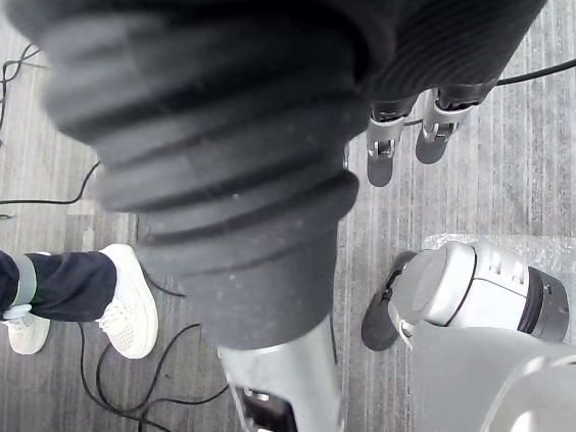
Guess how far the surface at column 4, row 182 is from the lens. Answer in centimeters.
91.8 centimeters
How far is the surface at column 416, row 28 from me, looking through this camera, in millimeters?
66 millimeters
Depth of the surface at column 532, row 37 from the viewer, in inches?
21.5 inches
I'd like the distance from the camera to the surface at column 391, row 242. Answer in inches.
22.6 inches
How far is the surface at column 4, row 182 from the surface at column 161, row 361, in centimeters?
73.0 centimeters
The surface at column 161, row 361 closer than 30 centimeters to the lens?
no
